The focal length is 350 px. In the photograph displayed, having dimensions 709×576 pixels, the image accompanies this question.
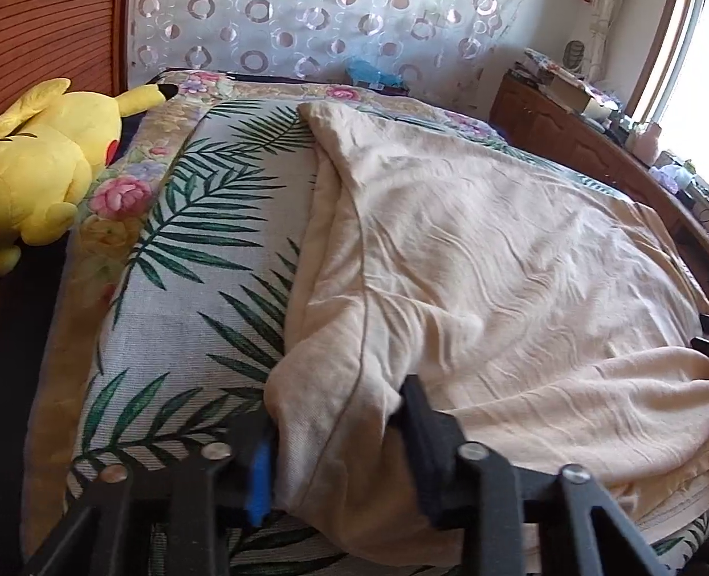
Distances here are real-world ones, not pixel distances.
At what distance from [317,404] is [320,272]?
69 millimetres

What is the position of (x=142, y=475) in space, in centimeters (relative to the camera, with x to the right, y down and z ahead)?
(-5.0, 4.4, 6.4)

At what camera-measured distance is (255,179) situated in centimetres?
21.5

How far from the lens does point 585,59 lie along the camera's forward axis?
1.491 meters

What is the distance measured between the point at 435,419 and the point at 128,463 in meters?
0.101

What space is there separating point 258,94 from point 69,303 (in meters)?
1.013

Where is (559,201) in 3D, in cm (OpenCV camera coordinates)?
(20.9, -8.9, 30.7)

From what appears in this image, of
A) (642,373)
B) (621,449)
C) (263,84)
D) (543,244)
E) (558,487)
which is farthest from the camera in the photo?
(263,84)

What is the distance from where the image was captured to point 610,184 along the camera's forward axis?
1.238m

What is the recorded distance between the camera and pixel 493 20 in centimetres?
152.3

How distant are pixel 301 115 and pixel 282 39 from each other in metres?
1.757

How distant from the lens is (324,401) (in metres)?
0.096

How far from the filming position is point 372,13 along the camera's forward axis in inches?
59.49

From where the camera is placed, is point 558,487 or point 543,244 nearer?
point 558,487

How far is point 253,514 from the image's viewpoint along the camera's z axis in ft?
0.198

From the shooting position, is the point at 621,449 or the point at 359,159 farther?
the point at 359,159

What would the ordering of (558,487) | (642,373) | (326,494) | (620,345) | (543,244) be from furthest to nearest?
(543,244), (620,345), (642,373), (326,494), (558,487)

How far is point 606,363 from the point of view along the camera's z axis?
0.160 metres

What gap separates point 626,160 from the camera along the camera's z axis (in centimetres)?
114.0

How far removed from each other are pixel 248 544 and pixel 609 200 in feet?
1.671

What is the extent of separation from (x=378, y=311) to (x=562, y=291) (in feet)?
0.452

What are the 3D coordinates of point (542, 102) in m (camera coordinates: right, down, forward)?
(1.070, -1.058, 1.593)

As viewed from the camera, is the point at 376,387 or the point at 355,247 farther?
the point at 355,247
